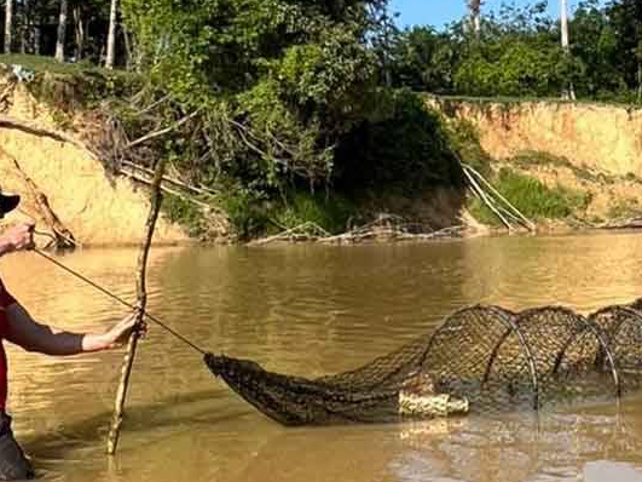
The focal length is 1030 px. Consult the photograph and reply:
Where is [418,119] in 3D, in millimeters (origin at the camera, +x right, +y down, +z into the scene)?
(3255, -4037, 34094)

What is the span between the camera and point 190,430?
7079 millimetres

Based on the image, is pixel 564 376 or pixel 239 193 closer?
pixel 564 376

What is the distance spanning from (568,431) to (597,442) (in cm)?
34

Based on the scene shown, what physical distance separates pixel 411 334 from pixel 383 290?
442 cm

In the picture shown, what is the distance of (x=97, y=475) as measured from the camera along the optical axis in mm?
5999

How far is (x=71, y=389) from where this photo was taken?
8603 mm

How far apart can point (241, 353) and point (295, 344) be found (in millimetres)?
689

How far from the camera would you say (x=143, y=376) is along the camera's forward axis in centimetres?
907

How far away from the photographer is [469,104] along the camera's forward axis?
118 ft

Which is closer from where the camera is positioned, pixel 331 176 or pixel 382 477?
pixel 382 477

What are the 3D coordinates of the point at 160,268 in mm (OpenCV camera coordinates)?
(-2943, 505, 19384)

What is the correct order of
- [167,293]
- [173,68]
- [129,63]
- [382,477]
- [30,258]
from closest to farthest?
[382,477], [167,293], [30,258], [173,68], [129,63]

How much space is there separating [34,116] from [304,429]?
71.3ft

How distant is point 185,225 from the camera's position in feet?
86.9

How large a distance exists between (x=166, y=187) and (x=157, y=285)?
11.1 m

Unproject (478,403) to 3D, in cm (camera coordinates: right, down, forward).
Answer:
(114, 118, 739)

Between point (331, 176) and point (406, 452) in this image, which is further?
point (331, 176)

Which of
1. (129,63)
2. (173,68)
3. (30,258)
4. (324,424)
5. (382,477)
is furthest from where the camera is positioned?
(129,63)

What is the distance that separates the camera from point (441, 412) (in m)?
7.13

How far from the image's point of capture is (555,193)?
3402 centimetres

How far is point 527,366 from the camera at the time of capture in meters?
7.62

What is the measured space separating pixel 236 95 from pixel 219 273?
864cm
